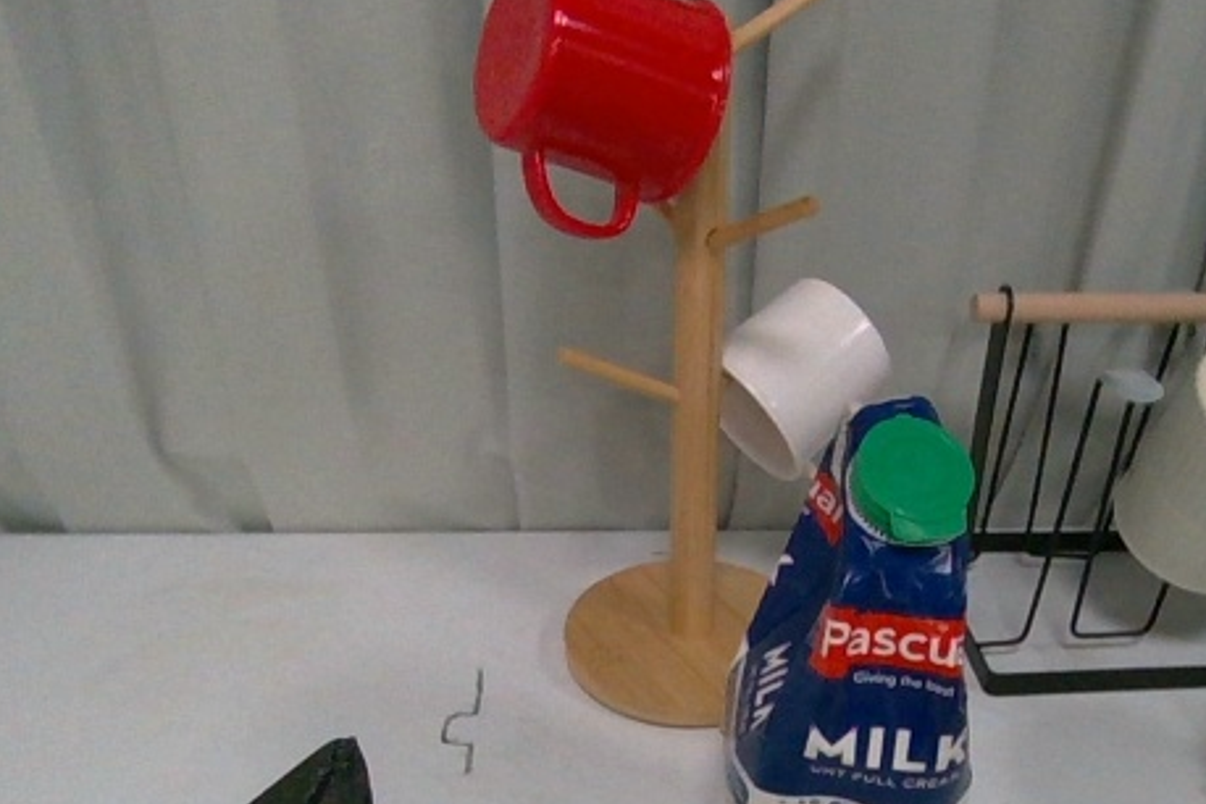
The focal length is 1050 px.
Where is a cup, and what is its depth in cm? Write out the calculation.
Location: (605, 69)
Edges: (476, 63), (713, 141)
Span in pixels = √((713 − 476)² + (141 − 63)²) = 250 px
Real span ≈ 8.8 cm
Depth = focal length × real span / span in pixels = 1050 × 8.8 / 250 = 37.0 cm
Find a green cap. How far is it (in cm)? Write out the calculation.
Location: (913, 476)
Edges: (851, 466), (969, 494)
Span in pixels = √((969 − 851)² + (494 − 466)²) = 121 px
Real span ≈ 2.9 cm
Depth = focal length × real span / span in pixels = 1050 × 2.9 / 121 = 25.2 cm
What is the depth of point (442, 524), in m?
0.617
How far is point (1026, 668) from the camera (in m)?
0.521
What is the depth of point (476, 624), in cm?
55.0
